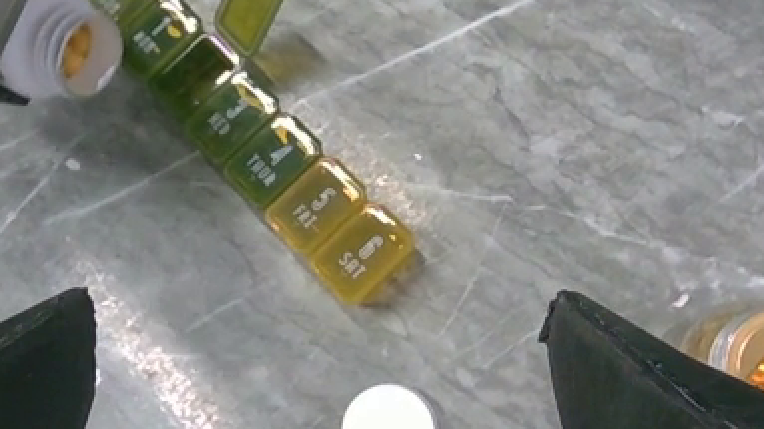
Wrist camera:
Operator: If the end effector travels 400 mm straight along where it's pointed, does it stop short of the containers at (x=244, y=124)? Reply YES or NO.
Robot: NO
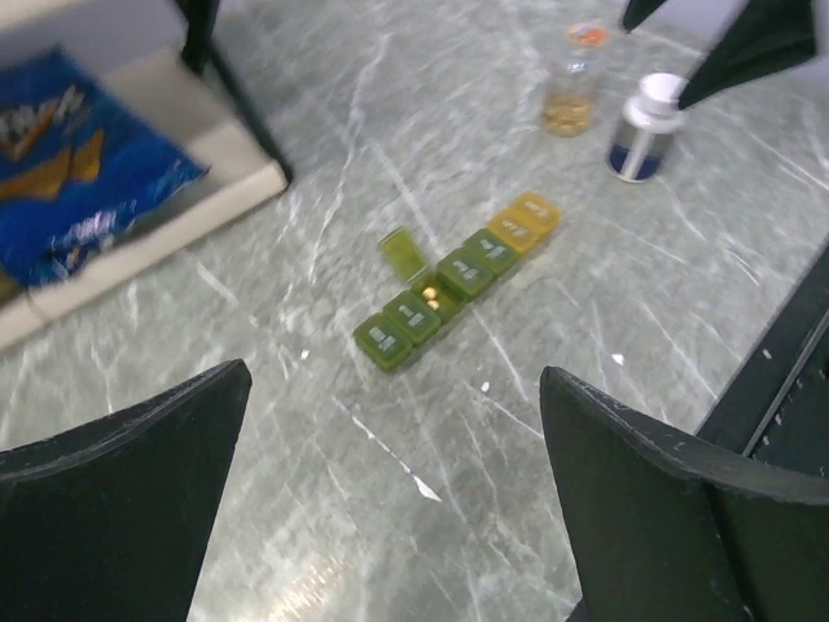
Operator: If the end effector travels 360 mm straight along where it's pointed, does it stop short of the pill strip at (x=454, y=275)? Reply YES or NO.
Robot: NO
